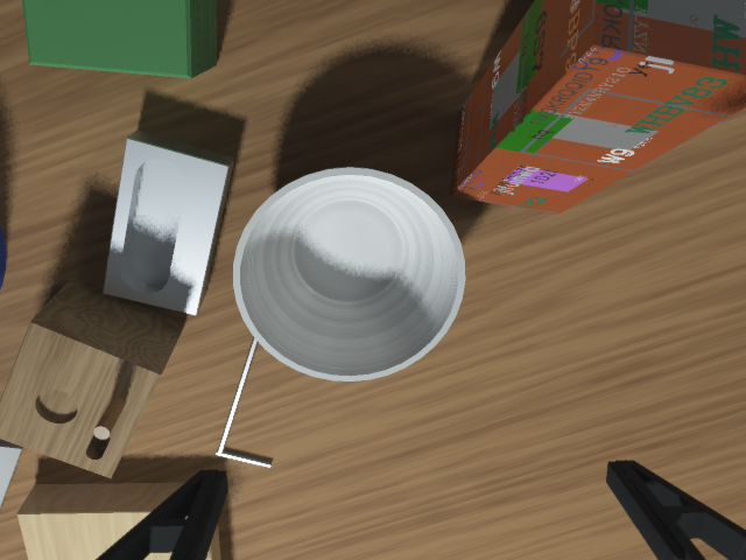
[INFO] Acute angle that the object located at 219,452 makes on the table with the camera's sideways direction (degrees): 71 degrees
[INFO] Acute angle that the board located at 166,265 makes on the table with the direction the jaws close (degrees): 73 degrees
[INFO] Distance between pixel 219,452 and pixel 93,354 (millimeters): 105 millimetres
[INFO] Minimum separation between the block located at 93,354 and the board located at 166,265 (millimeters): 7 millimetres
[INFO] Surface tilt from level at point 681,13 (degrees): 32 degrees
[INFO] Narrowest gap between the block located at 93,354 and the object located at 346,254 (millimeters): 42 millimetres
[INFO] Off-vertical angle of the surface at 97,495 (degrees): 0 degrees
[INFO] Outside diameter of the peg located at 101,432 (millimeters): 6 millimetres
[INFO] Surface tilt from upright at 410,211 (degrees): 37 degrees
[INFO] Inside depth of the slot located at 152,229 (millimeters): 10 millimetres
